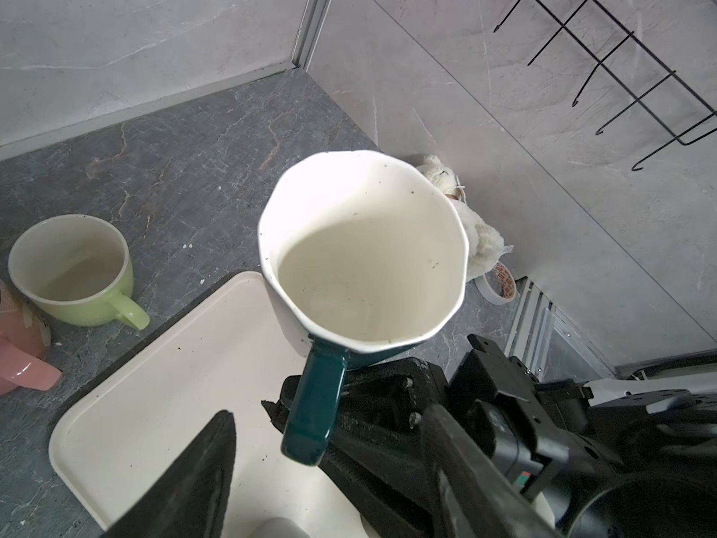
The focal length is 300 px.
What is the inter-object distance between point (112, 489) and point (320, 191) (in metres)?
0.34

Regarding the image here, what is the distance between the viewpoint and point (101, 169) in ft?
1.23

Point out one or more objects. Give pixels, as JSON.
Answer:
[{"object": "green mug", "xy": [71, 270]}]

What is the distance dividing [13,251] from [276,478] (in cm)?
32.5

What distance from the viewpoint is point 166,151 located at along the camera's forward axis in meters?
0.43

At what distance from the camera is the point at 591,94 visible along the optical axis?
1.666ft

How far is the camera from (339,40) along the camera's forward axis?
2.149ft

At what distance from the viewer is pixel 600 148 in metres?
0.54

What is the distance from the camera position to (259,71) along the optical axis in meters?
0.61

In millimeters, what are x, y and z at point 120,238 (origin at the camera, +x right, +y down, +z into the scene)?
(-226, -27, 264)

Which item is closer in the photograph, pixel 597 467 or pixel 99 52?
pixel 597 467

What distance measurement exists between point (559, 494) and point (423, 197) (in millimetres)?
129

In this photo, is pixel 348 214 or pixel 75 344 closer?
pixel 348 214

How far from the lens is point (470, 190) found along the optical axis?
2.282 feet

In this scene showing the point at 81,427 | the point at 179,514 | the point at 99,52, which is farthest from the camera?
the point at 99,52

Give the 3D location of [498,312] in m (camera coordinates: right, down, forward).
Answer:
(0.278, 0.081, 0.643)

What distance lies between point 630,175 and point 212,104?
72.5 centimetres

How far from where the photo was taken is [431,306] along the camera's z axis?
13.0cm
